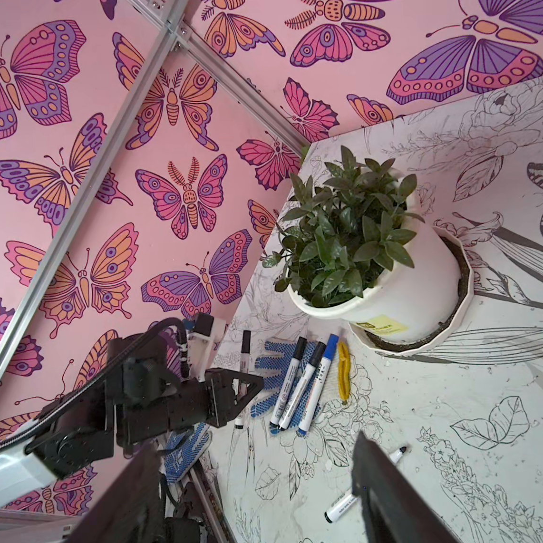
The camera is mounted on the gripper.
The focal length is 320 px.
With 10 centimeters more along my pointing direction, would I still be short of the black cap at (x=319, y=347)? Reply YES or NO.
YES.
Is the black cap at (x=319, y=347) left or right of the robot hand? Reply in plain English.
With respect to the fingers, the black cap at (x=319, y=347) is located on the right.
